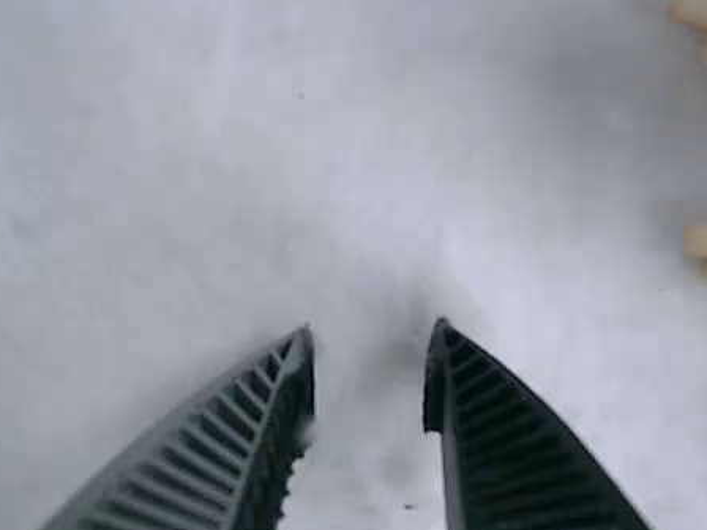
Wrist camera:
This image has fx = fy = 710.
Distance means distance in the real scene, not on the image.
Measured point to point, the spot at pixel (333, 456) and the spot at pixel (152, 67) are 8.6 centimetres apart.
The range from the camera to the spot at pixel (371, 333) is 14.1 centimetres.
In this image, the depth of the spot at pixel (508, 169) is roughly 13.2 centimetres.
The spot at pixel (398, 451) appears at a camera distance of 14.4 centimetres.
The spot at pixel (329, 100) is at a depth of 13.5 centimetres.
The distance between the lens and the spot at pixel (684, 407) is 13.4 centimetres.
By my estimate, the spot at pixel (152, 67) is 14.0 centimetres from the camera.
